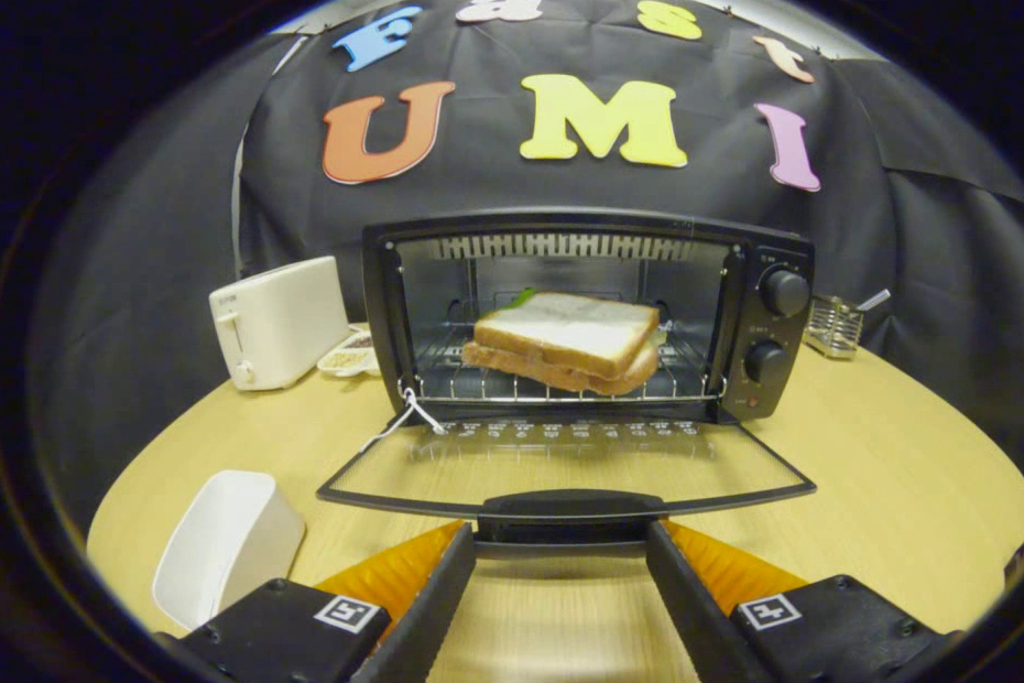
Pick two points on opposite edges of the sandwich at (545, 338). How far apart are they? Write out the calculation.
Real size ~ 14.2 cm
Edge pixels: (475, 328), (657, 356)
Apparent size = sqrt((657 - 475)**2 + (356 - 328)**2) = 184 px
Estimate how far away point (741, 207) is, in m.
0.599
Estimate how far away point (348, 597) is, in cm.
7.0
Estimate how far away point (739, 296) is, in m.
0.229
